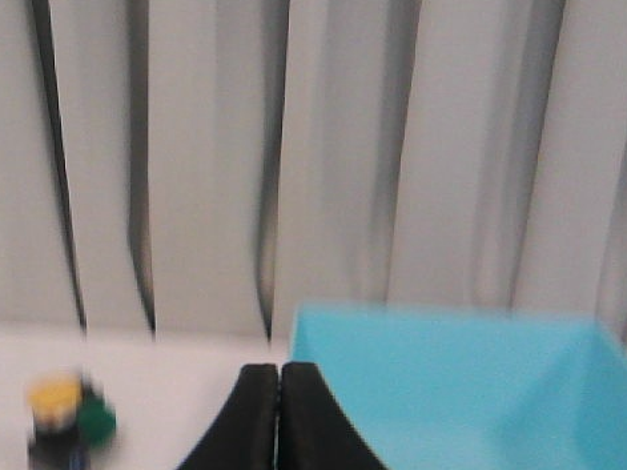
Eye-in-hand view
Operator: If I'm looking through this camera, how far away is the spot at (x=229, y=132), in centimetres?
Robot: 61.5
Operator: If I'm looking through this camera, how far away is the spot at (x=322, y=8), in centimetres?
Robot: 56.6
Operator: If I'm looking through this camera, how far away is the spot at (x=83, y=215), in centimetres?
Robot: 65.4
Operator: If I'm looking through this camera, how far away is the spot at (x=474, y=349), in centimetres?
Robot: 53.6
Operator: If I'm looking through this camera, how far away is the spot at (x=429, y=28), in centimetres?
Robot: 57.8
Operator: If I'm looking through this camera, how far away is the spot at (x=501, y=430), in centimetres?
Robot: 55.2
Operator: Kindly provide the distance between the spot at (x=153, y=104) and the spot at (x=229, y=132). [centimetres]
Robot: 7.5
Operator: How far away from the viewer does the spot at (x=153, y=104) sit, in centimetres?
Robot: 61.1
